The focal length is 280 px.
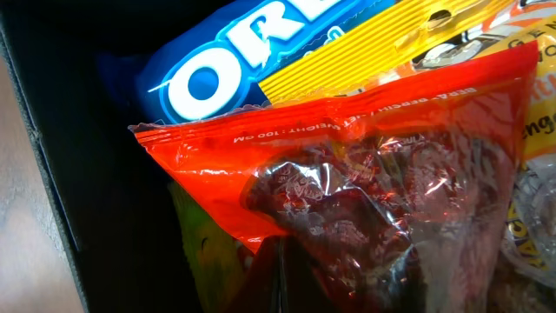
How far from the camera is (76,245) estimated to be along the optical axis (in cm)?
7.7

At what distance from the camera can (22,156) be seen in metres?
0.17

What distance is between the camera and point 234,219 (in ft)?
0.29

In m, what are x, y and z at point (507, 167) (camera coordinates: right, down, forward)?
(0.059, 0.003, 0.070)

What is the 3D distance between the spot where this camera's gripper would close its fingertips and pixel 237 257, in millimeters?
26

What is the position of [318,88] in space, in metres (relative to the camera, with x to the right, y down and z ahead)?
(0.014, -0.022, 0.093)

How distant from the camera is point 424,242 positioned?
7.3 cm

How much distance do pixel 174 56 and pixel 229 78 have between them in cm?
2.6

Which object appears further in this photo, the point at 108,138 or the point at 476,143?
the point at 108,138

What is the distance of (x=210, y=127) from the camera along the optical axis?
77 mm

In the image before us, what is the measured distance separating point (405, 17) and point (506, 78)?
1.26 inches

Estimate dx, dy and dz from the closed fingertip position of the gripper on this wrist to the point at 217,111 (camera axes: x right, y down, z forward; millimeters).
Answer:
(-20, -50, 4)

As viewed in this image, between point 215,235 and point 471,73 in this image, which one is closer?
point 471,73

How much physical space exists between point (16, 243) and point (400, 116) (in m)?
0.23

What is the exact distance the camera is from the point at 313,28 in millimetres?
89

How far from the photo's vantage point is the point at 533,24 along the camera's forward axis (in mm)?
75

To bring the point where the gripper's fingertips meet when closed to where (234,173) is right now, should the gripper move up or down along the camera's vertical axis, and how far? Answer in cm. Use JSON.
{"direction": "up", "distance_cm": 3.0}

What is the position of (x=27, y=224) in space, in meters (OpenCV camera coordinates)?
(-0.152, 0.043, 0.171)

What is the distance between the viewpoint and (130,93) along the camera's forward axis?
4.46 inches

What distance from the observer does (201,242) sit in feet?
0.39

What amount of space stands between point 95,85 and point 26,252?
138 mm

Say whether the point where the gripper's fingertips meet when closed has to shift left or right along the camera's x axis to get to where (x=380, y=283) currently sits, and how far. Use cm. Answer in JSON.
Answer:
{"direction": "right", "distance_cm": 2.9}

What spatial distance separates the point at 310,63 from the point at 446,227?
0.06 m

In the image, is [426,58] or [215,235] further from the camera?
[215,235]
